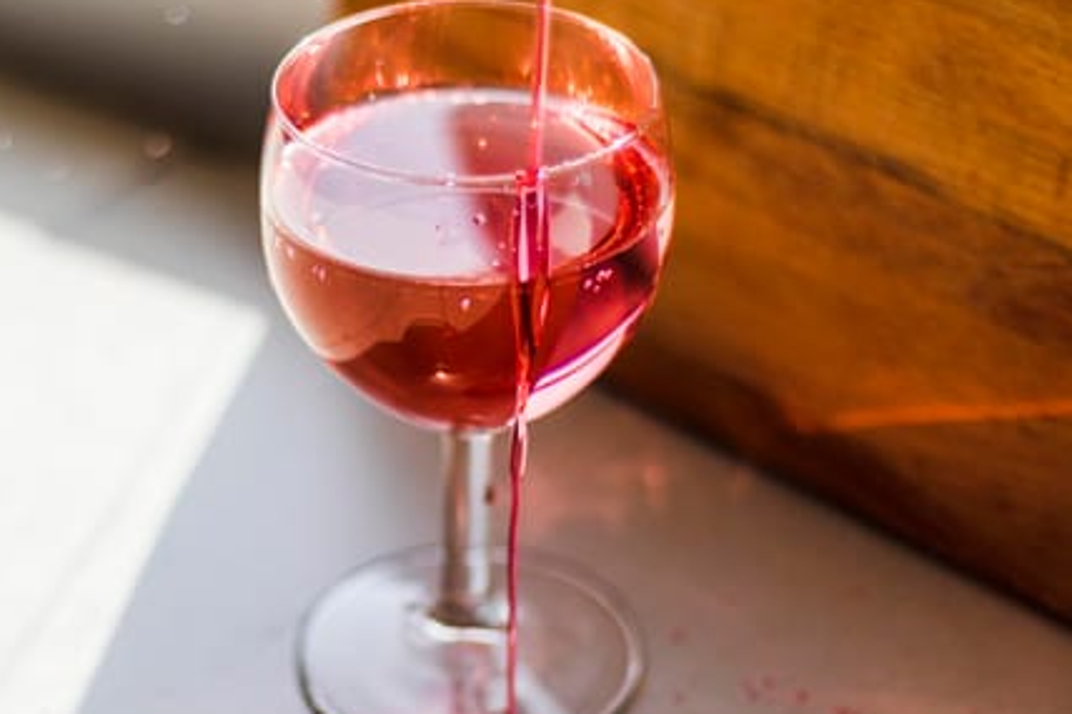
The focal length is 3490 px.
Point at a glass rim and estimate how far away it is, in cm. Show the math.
Position in the image: (464, 179)
Opposite edges: (269, 88), (659, 93)
Apparent size = sqrt((659 - 269)^2 + (93 - 88)^2) = 390 px
Physical size ≈ 7.0 cm
Depth = focal length * physical size / apparent size = 3490 * 7.0 / 390 = 62.6 cm
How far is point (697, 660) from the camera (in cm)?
66.7
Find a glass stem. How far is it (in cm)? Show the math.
Position in the image: (469, 537)
Opposite edges: (467, 432), (472, 627)
Apparent size = sqrt((472 - 467)^2 + (627 - 432)^2) = 195 px
Physical size ≈ 3.8 cm
Depth = focal length * physical size / apparent size = 3490 * 3.8 / 195 = 68.0 cm
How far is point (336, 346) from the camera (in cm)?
62.5
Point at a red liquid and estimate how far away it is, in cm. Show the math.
Position in the image: (462, 251)
Opposite edges: (271, 246), (657, 261)
Apparent size = sqrt((657 - 271)^2 + (261 - 246)^2) = 386 px
Physical size ≈ 6.8 cm
Depth = focal length * physical size / apparent size = 3490 * 6.8 / 386 = 61.5 cm
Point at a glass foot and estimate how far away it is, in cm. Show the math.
Position in the image: (464, 665)
Opposite edges: (299, 662), (642, 655)
Apparent size = sqrt((642 - 299)^2 + (662 - 655)^2) = 343 px
Physical size ≈ 6.6 cm
Depth = focal length * physical size / apparent size = 3490 * 6.6 / 343 = 67.2 cm
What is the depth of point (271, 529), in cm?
69.8
